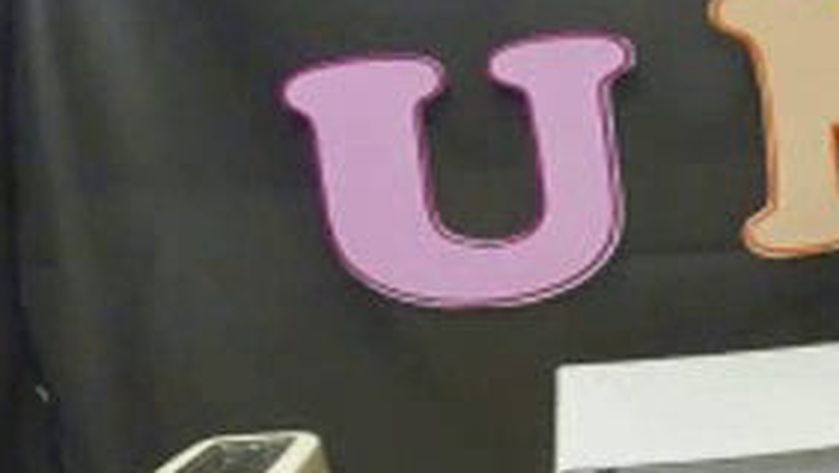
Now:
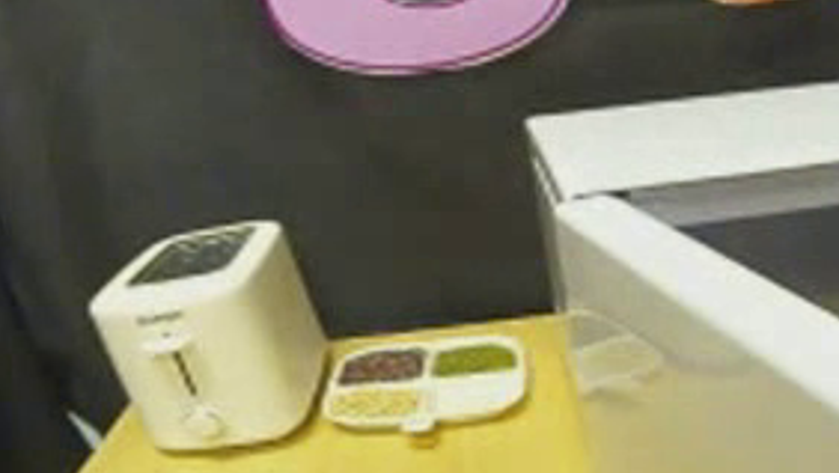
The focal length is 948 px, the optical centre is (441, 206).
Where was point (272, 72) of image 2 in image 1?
[329, 294]
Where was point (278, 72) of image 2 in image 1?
[335, 295]
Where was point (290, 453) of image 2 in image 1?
out of view
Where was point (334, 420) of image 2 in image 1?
out of view
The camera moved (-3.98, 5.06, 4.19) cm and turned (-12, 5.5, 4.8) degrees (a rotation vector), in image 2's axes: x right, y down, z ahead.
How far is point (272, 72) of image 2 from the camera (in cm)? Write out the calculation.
In image 1: (329, 294)
Lens distortion: too large to triangulate
Depth: about 82.4 cm
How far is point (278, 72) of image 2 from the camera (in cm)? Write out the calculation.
In image 1: (335, 295)
Lens distortion: too large to triangulate
Depth: about 82.4 cm
